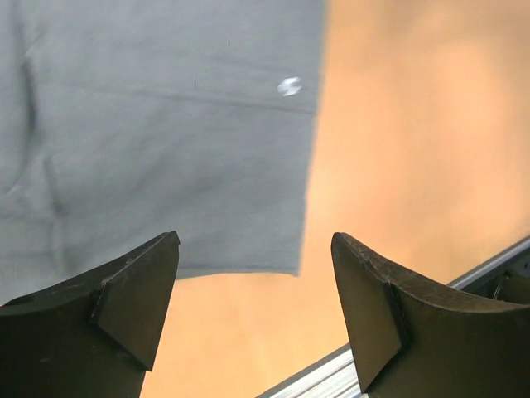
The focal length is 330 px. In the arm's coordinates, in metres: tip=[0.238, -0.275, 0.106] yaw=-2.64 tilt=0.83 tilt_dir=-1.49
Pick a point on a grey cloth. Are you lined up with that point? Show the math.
Grey cloth: at (147, 123)
Where the gripper would land if lowered straight down: (205, 208)
Gap right in the image ≈ -0.037 m
Gap up in the image ≈ 0.059 m
Image right, in the arm's axes = (cos(yaw), sin(yaw)) = (cos(-2.64), sin(-2.64)) = (-0.877, -0.481)
Image up, in the arm's axes = (-sin(yaw), cos(yaw)) = (0.481, -0.877)
Move = gap right · image right + gap up · image up = -0.037 · (-0.877, -0.481) + 0.059 · (0.481, -0.877) = (0.061, -0.034) m
Goal = tip + move = (0.238, -0.275) + (0.061, -0.034) = (0.299, -0.309) m
Length of the move = √(0.061² + (-0.034)²) = 0.070 m
Lined up (within 0.02 m)? 0.070 ≥ 0.02, so no
